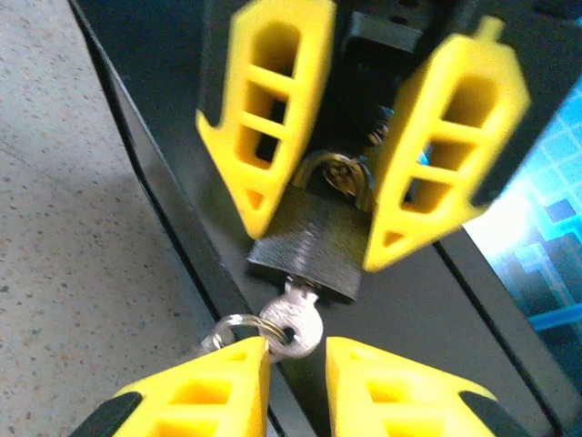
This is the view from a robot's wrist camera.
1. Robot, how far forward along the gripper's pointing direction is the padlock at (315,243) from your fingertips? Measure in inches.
Roughly 0.7 inches ahead of the tips.
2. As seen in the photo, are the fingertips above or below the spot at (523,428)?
In the photo, the fingertips are above the spot at (523,428).
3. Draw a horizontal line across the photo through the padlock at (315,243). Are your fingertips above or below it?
The fingertips appear below the padlock at (315,243) in the photo.
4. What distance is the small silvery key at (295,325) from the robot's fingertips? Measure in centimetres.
That's about 0.7 centimetres.
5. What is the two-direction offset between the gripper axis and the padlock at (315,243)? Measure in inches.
It's 0.2 inches to the right and 0.9 inches up in the gripper's frame.
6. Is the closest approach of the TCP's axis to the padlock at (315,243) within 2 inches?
Yes
